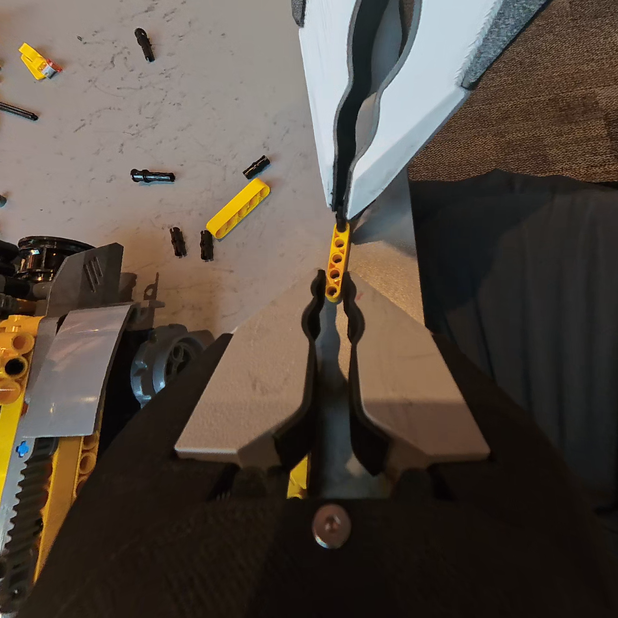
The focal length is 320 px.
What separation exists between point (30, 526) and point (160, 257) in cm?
12.3

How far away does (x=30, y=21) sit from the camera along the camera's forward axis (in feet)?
0.871

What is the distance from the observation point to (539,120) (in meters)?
0.838

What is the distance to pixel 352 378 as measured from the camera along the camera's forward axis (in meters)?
0.082

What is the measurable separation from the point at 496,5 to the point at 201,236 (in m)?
0.154

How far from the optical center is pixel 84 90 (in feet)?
0.761

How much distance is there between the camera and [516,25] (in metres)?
0.077

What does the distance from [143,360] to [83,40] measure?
26.8 centimetres

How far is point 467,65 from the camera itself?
0.286ft

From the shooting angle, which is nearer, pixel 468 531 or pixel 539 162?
pixel 468 531

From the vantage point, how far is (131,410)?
0.139 metres

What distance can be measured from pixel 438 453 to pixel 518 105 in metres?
1.168

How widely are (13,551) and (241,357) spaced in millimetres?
90

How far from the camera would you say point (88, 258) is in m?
0.143

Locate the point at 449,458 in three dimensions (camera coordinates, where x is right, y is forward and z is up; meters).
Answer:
(0.028, 0.061, -0.030)

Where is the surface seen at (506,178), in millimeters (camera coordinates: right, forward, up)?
(171, 258, 112)

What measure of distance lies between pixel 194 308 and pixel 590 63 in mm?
1310

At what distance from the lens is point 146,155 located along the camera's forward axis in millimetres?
205

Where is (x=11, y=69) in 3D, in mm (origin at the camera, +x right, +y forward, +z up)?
(-220, 255, 179)

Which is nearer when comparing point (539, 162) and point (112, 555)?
point (112, 555)
